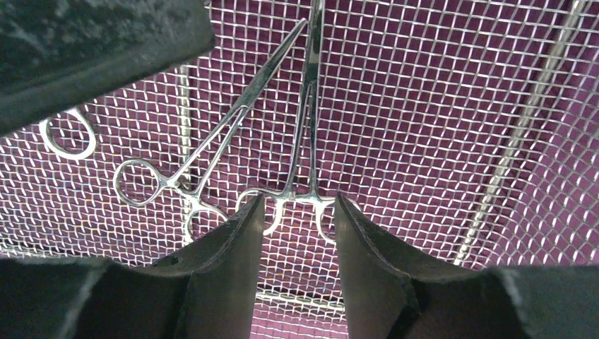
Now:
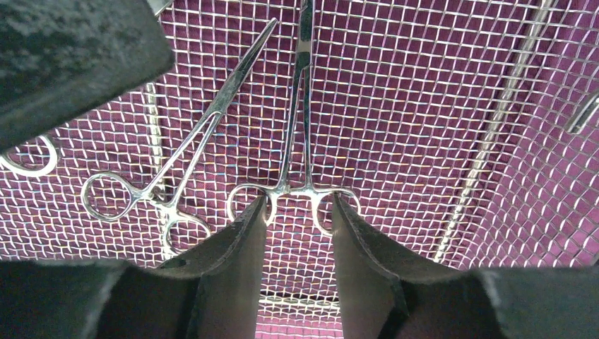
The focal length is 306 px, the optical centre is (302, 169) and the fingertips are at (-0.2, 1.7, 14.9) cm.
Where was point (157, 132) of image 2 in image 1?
[187, 123]
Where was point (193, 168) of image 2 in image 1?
[218, 160]
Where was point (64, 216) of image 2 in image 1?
[97, 199]
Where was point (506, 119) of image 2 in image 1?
[532, 125]
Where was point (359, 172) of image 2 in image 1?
[366, 179]
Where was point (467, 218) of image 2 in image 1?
[488, 226]
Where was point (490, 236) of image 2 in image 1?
[512, 246]
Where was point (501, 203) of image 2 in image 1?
[524, 212]
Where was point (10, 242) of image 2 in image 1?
[48, 221]
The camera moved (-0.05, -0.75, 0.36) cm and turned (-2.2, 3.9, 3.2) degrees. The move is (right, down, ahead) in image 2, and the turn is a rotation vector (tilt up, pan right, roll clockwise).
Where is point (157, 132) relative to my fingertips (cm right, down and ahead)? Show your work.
In image 1: (187, 123)
Lens distortion: small
Without the rotation = (187, 123) rotated by (2.2, -3.9, -3.2) degrees = (159, 117)
Shift in y = 117 - 132 = -15 px
Pixels from centre = 117 - 169 = -52 px
Depth = (focal length · move down - pixels from centre · move ahead) / shift = (306 · (-0.75) - (-52) · 0.36) / (-15) = (-229.5 - (-18.72)) / (-15) = -210.78 / (-15) = 14.1 cm
Right of the camera = (x - centre x) · depth / focal length = (157 - 302) · 14.1 / 306 = -6.7 cm
Down from the camera = (y - centre y) · depth / focal length = (132 - 169) · 14.1 / 306 = -1.7 cm
From the fingertips = (right, down, depth) - fingertips = (-6.7, -1.7, 14.1) - (-0.2, 1.7, 14.9) = (-6.5, -3.4, -0.8) cm
Would the fingertips close on that exact spot? no
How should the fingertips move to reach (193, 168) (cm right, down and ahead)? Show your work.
In image 1: (218, 160)
Lens distortion: small
Without the rotation = (218, 160) rotated by (2.2, -3.9, -3.2) degrees = (194, 153)
Shift in y = 153 - 168 = -15 px
Pixels from centre = 153 - 169 = -16 px
Depth = (focal length · move down - pixels from centre · move ahead) / shift = (306 · (-0.75) - (-16) · 0.36) / (-15) = (-229.5 - (-5.76)) / (-15) = -223.74 / (-15) = 14.9 cm
Right of the camera = (x - centre x) · depth / focal length = (193 - 302) · 14.9 / 306 = -5.3 cm
Down from the camera = (y - centre y) · depth / focal length = (168 - 169) · 14.9 / 306 = 0.0 cm
From the fingertips = (right, down, depth) - fingertips = (-5.3, 0.0, 14.9) - (-0.2, 1.7, 14.9) = (-5.1, -1.7, 0.0) cm
Would the fingertips close on that exact spot? no
